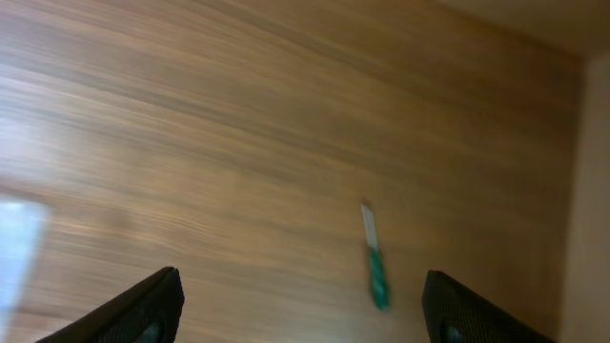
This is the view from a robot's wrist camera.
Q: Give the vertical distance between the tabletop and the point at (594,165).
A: Its height is 2.1 cm.
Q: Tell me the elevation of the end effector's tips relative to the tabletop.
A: I'd estimate 26.6 cm.
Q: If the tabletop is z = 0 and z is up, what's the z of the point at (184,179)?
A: It's 0.0 cm up.
